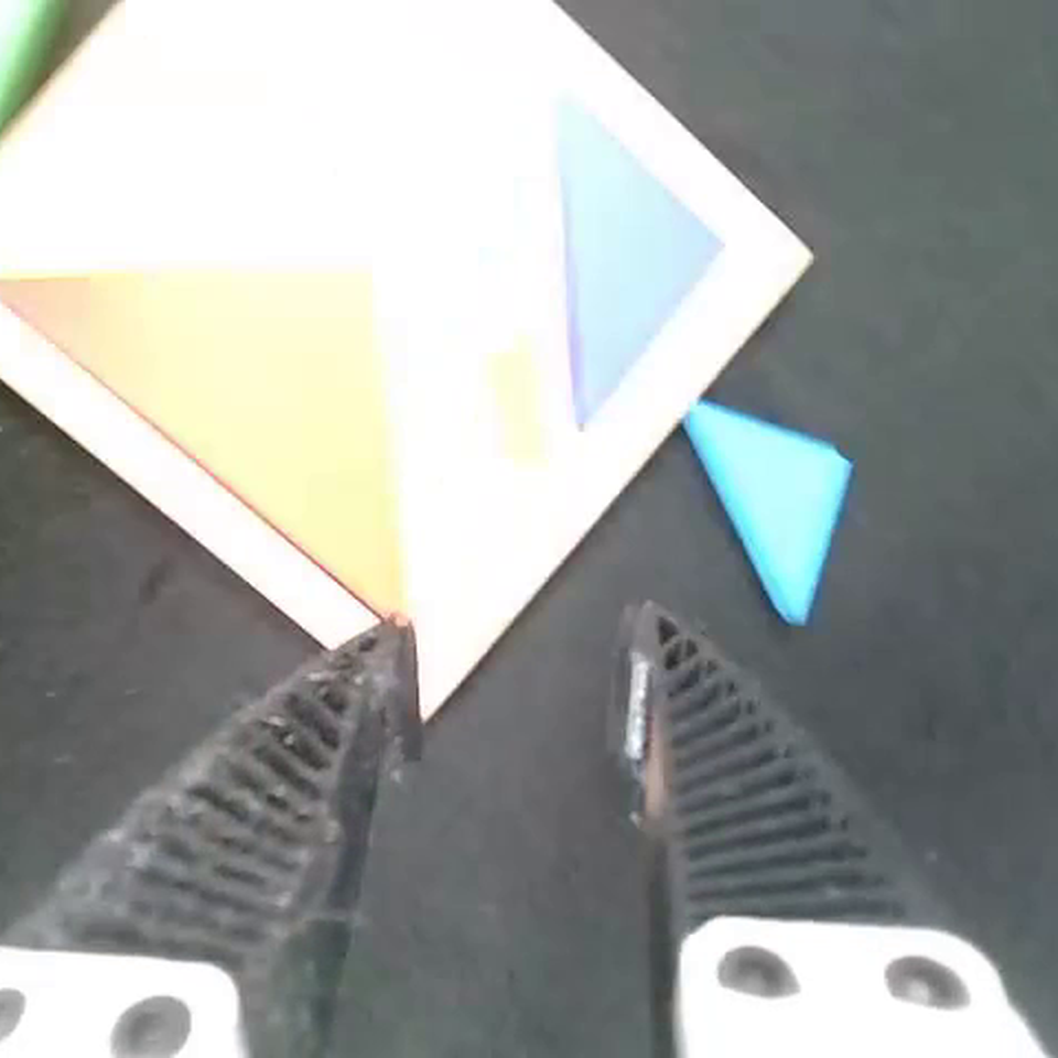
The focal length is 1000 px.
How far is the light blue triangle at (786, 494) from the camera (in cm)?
20.1
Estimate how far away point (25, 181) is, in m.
0.18
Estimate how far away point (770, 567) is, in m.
0.20
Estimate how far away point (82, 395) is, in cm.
18.5
